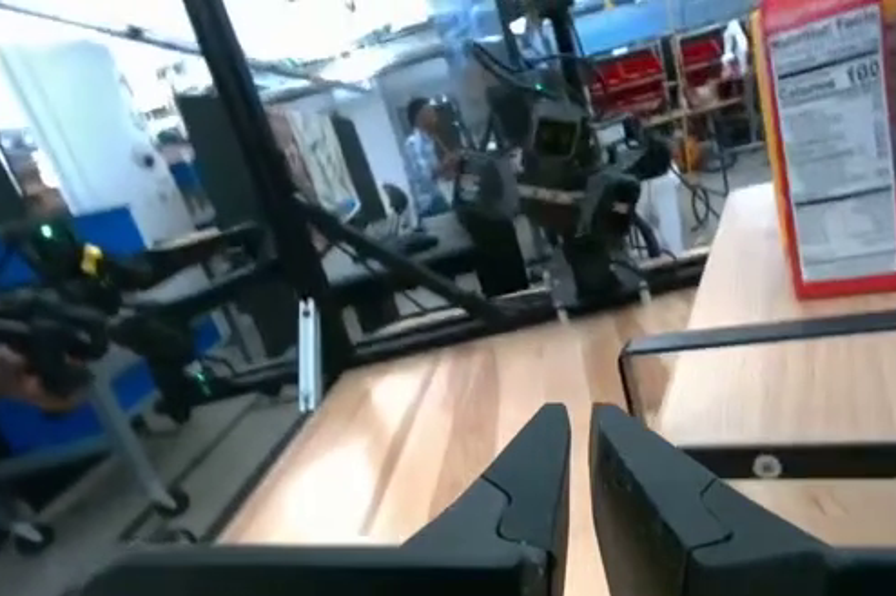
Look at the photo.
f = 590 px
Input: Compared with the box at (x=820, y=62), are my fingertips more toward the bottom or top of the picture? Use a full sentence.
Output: The fingertips are closer to the bottom edge than the box at (x=820, y=62).
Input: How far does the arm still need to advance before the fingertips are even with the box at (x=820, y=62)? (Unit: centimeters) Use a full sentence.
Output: The box at (x=820, y=62) lies ahead of the gripper tips, along the gripper axis, by 14.5 cm.
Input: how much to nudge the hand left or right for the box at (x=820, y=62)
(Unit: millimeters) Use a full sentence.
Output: I need to move sideways to line up with the box at (x=820, y=62), and the move is 101 mm to the right.
